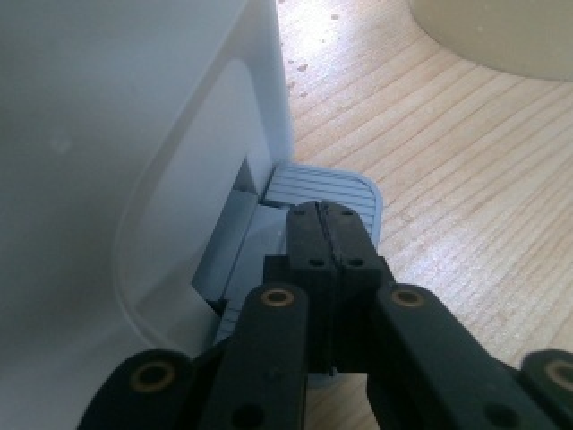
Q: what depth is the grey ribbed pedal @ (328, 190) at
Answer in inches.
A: 5.1 inches
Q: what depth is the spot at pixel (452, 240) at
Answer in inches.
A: 4.9 inches
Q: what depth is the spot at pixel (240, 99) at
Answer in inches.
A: 3.8 inches
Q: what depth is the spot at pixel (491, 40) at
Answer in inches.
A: 6.2 inches
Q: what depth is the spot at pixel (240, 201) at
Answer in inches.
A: 5.0 inches
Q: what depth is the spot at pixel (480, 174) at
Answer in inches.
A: 5.3 inches
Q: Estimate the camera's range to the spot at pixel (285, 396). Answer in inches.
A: 1.9 inches
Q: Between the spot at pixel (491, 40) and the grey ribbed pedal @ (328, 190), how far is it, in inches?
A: 3.8 inches
